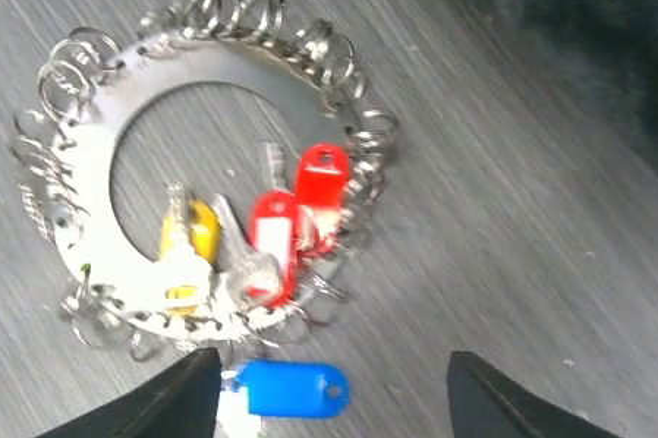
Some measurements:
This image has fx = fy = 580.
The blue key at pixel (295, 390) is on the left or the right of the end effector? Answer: left
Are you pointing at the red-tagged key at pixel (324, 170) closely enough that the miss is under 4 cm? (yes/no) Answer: yes
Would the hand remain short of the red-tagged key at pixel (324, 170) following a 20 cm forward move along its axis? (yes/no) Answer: no
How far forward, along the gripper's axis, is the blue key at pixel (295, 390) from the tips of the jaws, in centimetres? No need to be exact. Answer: 4 cm
